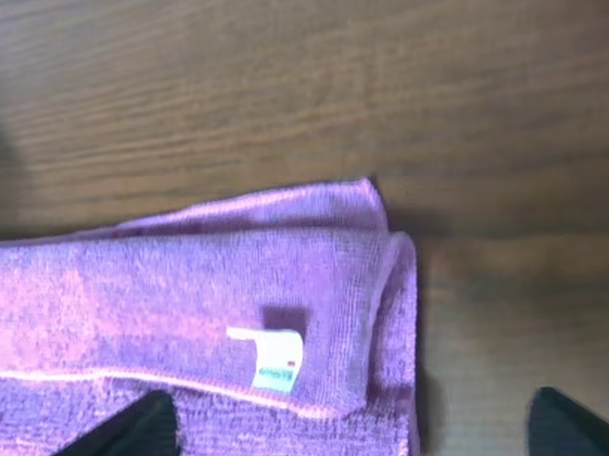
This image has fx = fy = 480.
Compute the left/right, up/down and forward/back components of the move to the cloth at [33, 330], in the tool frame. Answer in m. 0.145 m to the left, 0.054 m down and 0.114 m forward.
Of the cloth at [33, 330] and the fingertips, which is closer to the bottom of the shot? The fingertips.
